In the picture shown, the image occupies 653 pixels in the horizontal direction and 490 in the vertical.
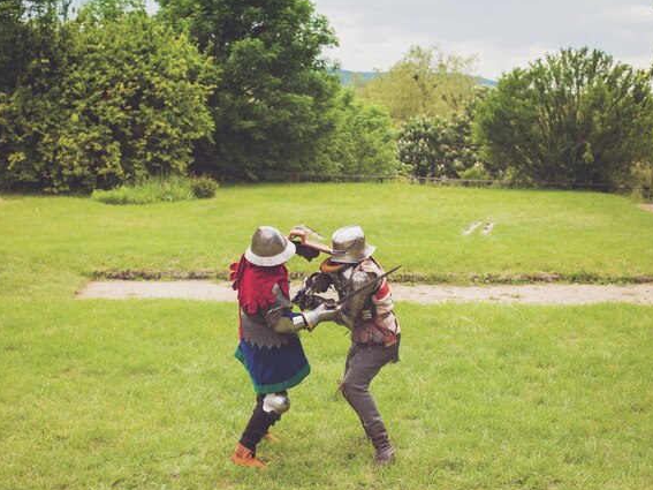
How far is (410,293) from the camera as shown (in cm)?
1067

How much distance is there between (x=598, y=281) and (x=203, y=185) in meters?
14.2

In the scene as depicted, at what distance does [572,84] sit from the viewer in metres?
25.4

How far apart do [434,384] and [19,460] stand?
377cm

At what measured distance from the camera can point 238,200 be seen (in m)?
21.5

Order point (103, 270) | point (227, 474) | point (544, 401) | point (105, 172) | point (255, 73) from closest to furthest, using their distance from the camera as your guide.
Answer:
point (227, 474)
point (544, 401)
point (103, 270)
point (105, 172)
point (255, 73)

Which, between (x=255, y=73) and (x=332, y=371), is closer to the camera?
(x=332, y=371)

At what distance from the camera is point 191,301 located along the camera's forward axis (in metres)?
9.60

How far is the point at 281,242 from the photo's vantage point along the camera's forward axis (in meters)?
4.73

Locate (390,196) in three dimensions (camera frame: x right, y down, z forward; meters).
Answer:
(2.22, -1.67, 22.77)

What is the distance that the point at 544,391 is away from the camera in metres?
6.44

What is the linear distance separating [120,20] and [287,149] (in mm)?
8360

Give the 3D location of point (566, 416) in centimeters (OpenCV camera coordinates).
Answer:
(211, 151, 586)

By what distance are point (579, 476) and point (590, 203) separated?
18095 millimetres

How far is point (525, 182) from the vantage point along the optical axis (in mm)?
26768

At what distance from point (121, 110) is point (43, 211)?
579 centimetres

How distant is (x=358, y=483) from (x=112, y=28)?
22.0 m

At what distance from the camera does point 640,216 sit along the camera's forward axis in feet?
61.0

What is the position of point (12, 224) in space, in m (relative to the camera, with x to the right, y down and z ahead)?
(-7.51, -0.50, 15.71)

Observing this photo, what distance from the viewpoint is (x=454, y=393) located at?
6.39m

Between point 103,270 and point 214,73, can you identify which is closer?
point 103,270

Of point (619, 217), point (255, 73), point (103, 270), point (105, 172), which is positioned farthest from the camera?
point (255, 73)

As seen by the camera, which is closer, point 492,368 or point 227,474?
point 227,474
